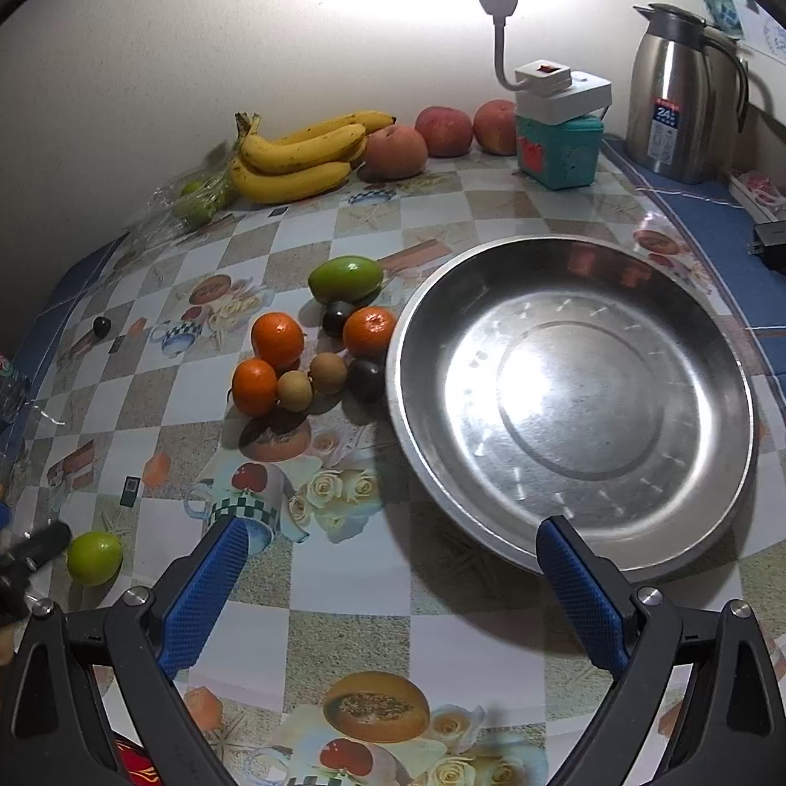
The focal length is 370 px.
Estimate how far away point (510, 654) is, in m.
0.147
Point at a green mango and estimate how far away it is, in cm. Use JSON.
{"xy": [342, 277], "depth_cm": 25.3}
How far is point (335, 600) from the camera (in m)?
0.179
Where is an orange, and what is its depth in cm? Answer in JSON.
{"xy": [369, 328], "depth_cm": 22.2}
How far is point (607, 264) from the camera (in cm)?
22.6
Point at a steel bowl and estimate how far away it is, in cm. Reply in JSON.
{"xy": [557, 375], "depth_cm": 21.6}
